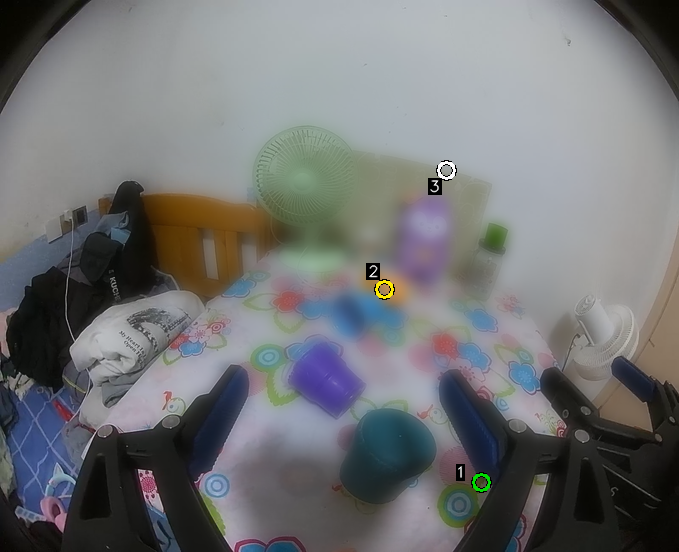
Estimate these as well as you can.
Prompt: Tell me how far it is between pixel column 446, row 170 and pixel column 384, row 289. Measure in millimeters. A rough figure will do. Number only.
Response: 398

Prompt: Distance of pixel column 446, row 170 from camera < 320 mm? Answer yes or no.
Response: no

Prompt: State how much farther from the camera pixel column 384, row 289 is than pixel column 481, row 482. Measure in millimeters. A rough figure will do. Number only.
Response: 252

